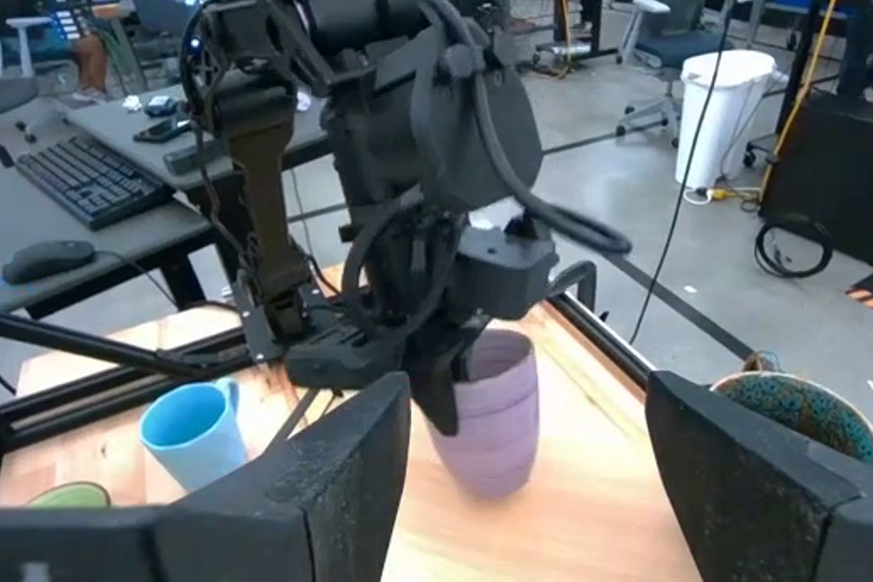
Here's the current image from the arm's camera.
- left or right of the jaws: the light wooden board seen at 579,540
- Right
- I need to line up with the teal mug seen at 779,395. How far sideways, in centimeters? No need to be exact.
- 19 cm to the right
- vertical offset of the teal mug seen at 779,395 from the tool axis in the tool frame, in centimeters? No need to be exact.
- 13 cm down
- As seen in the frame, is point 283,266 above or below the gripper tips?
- Above
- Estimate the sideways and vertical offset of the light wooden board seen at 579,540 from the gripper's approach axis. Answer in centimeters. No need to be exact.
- 6 cm to the right; 25 cm down
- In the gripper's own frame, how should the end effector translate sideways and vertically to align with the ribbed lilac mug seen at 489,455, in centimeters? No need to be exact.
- 1 cm to the left; 18 cm down
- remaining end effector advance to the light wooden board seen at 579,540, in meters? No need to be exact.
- 0.21 m
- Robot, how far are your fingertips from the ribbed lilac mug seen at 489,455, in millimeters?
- 281 mm
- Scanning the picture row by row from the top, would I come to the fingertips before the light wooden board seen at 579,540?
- Yes
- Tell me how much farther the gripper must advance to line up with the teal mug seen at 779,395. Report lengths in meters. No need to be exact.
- 0.22 m
